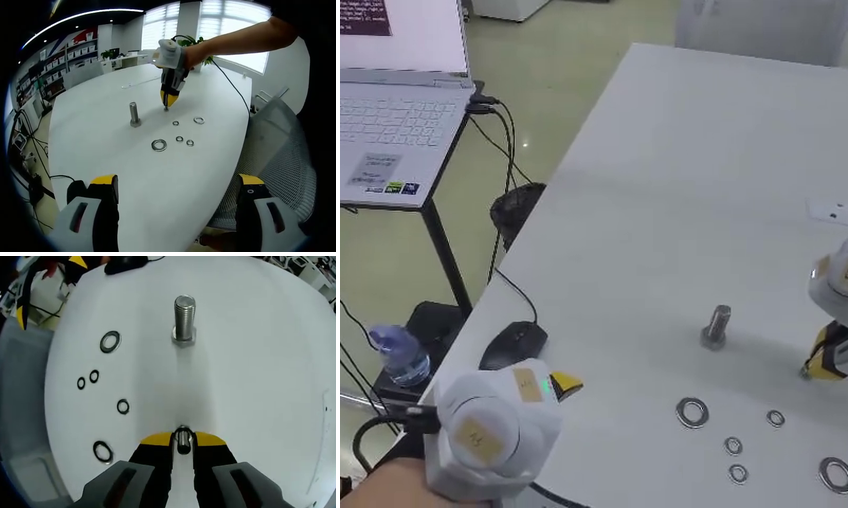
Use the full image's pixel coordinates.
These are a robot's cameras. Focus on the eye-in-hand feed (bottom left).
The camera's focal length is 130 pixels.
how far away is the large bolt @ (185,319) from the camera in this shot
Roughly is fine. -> 11 centimeters.
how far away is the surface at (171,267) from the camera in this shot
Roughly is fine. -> 19 centimeters.
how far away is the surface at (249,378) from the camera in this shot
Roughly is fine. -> 14 centimeters.
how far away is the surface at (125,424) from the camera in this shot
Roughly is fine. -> 15 centimeters.
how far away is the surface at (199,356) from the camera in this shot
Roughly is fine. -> 15 centimeters.
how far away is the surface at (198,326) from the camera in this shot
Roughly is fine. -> 16 centimeters.
